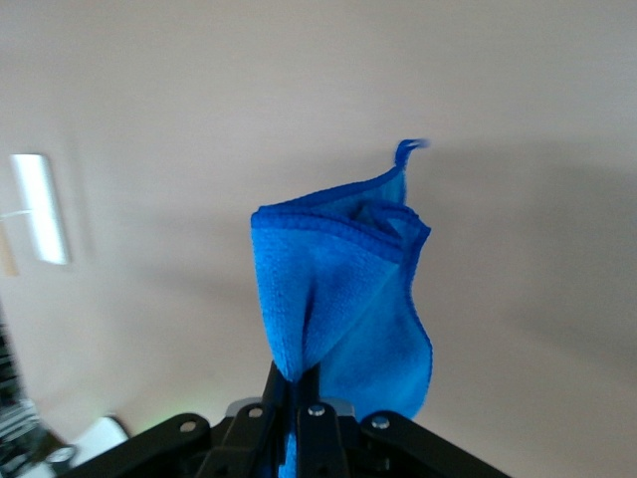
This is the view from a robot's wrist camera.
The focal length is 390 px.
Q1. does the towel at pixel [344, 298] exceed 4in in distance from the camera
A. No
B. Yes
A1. B

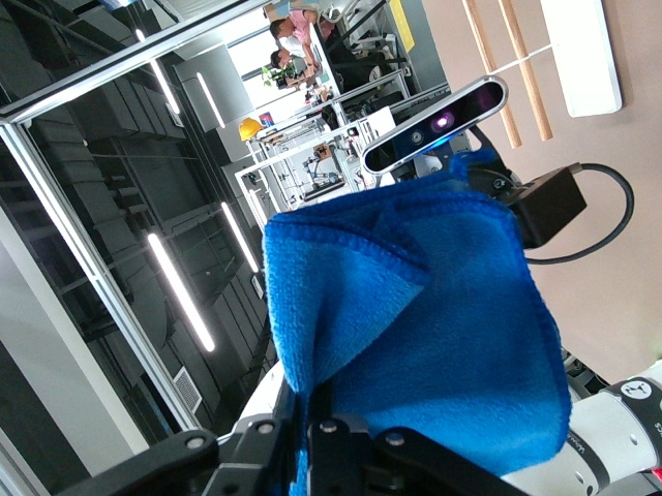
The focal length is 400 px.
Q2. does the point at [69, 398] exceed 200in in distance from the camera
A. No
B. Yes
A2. A

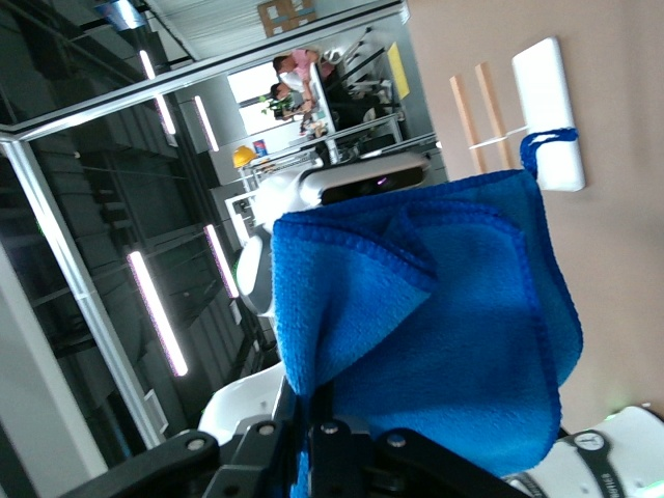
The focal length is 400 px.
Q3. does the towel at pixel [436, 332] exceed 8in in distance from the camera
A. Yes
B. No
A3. B

